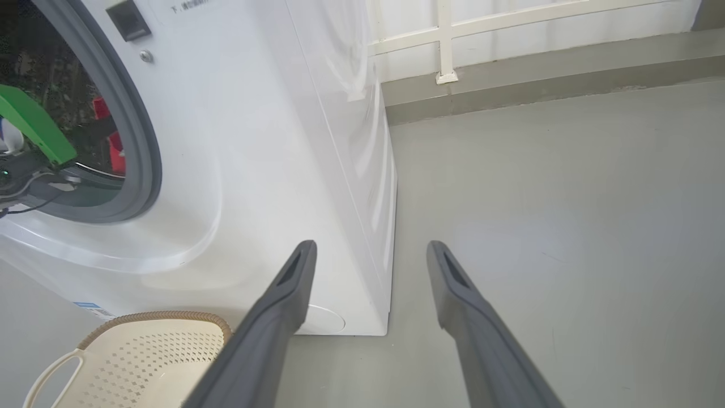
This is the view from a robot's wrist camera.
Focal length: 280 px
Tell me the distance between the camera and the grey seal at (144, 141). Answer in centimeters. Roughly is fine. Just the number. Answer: 23
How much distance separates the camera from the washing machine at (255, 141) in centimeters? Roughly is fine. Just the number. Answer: 19
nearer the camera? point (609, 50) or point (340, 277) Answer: point (340, 277)
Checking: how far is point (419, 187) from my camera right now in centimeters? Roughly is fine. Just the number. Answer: 65
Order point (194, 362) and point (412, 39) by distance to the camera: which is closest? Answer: point (194, 362)
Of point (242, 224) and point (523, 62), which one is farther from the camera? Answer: point (523, 62)
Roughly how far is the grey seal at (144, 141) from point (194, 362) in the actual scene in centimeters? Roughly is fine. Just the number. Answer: 41
